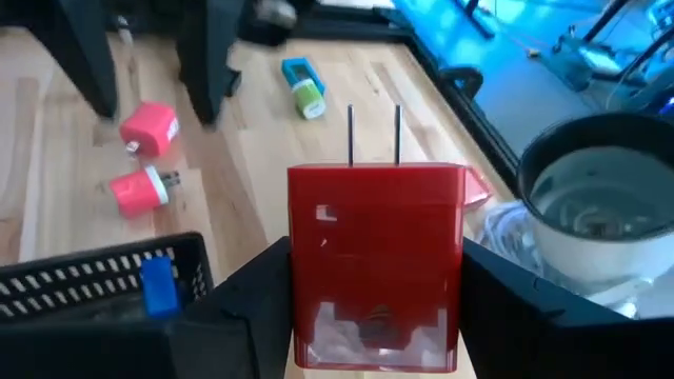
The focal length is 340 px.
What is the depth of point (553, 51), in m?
2.825
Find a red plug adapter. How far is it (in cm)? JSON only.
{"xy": [377, 212], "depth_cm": 8.4}
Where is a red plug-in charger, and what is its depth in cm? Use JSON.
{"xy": [139, 187], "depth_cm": 26.9}
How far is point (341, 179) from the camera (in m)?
0.084
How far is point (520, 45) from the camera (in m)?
2.784
